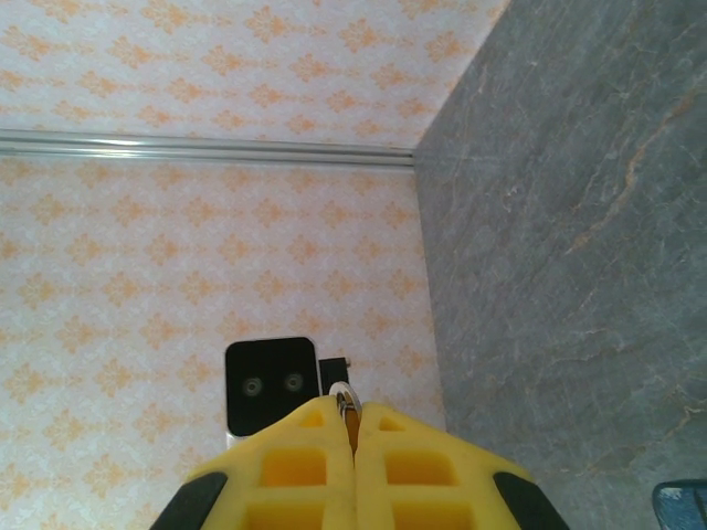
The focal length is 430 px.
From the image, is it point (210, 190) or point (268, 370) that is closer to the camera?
point (268, 370)

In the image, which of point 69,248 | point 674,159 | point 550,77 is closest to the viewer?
point 674,159

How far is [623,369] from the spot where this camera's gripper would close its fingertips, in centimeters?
34.9

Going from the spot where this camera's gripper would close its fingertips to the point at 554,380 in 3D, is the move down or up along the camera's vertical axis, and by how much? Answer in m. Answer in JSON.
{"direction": "down", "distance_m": 0.088}

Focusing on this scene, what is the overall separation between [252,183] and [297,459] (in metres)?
0.79

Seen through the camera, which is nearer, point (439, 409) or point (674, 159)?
point (674, 159)

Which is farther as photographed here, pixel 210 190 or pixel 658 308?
pixel 210 190

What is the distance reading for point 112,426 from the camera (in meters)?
0.66

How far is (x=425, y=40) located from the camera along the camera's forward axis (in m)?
0.60

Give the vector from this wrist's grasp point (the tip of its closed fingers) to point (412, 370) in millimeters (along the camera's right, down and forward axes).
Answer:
(98, 162, 686)

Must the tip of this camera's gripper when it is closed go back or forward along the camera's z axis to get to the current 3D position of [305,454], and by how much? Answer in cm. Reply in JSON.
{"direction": "back", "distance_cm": 2.1}

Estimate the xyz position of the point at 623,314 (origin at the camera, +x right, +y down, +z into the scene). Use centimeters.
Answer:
(22.1, 4.4, 35.7)

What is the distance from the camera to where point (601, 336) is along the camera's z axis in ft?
1.25

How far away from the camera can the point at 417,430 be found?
0.08 metres

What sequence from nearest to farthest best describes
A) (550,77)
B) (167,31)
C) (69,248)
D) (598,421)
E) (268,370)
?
(268,370)
(598,421)
(550,77)
(167,31)
(69,248)

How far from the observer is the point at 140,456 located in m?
0.66

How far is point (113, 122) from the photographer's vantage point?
2.393 feet

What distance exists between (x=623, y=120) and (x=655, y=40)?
60 mm

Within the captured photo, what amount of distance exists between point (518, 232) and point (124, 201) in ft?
2.16

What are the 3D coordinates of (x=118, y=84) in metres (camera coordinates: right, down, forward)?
(-0.361, -0.267, 0.646)

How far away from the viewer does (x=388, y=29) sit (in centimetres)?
57.8

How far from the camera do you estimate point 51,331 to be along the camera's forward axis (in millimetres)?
679

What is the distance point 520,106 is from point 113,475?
76.0cm

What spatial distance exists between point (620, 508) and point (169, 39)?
2.380ft

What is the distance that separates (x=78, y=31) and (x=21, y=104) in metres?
0.22

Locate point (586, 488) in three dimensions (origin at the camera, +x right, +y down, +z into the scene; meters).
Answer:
(0.213, 0.213, 0.400)

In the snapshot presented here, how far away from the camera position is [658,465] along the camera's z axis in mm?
326
